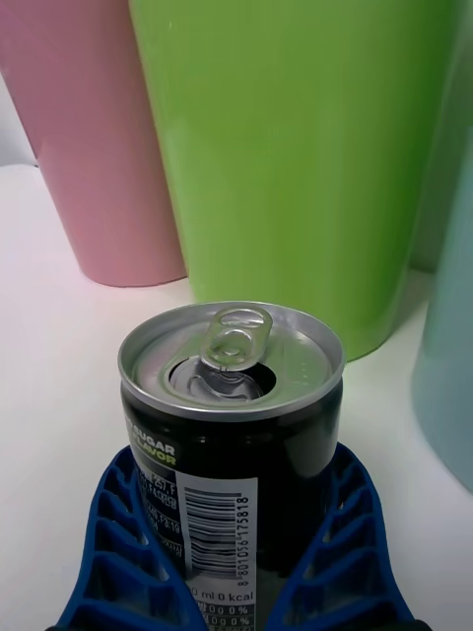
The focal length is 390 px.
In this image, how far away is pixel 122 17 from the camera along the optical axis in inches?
8.48

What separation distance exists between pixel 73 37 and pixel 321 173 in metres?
0.172

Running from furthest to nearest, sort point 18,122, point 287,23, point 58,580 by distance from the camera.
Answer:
point 18,122 → point 58,580 → point 287,23

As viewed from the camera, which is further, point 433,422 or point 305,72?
point 433,422

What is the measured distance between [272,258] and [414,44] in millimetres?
101

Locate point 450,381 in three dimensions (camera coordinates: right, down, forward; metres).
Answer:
(0.093, 0.027, 0.164)

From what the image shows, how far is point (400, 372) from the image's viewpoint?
22.9cm

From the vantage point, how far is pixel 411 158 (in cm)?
17.2

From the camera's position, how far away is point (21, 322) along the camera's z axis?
30.9 centimetres

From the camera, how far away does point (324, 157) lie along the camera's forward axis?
0.529ft

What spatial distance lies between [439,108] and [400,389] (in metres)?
0.142

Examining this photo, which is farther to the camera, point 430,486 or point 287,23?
point 430,486

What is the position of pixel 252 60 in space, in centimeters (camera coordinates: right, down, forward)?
(0.8, -9.6, 14.3)

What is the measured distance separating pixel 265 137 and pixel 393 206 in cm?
7.1

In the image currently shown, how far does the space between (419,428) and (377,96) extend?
15.6 cm

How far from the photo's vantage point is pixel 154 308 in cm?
30.8

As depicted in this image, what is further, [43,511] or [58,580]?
[43,511]

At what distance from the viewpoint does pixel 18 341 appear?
0.947ft

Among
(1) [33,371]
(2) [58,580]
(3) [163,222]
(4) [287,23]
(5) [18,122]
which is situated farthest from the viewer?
(5) [18,122]

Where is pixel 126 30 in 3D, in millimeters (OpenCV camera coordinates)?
(-61, -166, 220)

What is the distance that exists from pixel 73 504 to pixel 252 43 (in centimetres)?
21.0

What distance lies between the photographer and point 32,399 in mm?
239

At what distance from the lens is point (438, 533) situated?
0.514 feet
